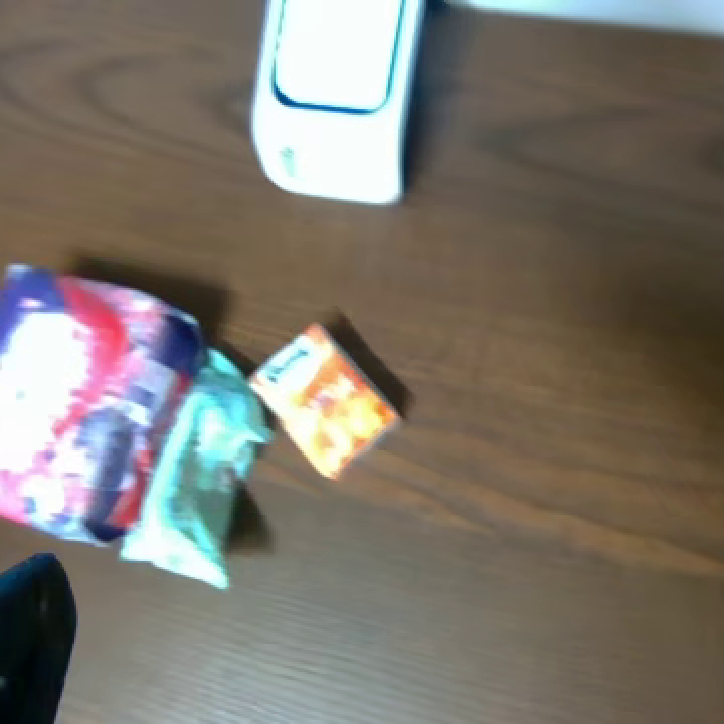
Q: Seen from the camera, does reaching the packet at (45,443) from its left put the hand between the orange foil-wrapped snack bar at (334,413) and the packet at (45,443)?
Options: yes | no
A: no
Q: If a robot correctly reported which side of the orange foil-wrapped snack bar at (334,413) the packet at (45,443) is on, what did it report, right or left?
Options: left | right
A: left
